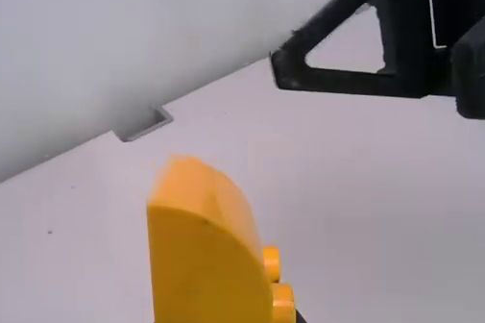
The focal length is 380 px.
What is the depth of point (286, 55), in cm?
15.0
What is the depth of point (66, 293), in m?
0.303
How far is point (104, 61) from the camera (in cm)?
39.6
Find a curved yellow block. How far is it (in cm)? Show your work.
Pixel: (211, 284)
Opposite edges: (152, 292), (270, 284)
Size in pixels = √((270 − 152)² + (292 − 284)²) = 118 px
Actual size ≈ 1.9 cm
Depth = focal length × actual size ÷ size in pixels = 380 × 1.9 ÷ 118 = 6.1 cm
